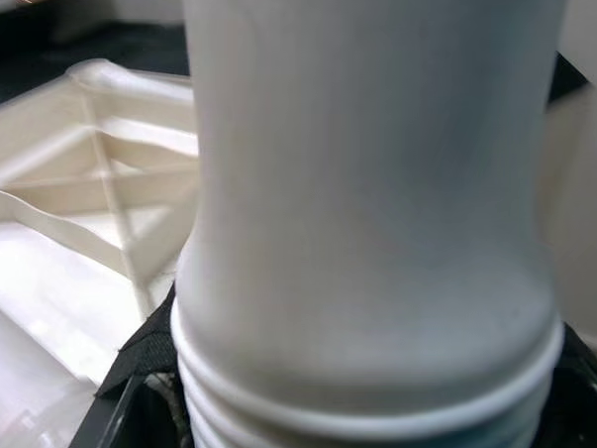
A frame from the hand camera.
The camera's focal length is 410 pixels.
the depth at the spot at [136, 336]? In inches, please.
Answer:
2.7 inches
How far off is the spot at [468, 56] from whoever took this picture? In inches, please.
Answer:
1.9 inches
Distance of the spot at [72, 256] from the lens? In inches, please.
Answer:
11.2 inches
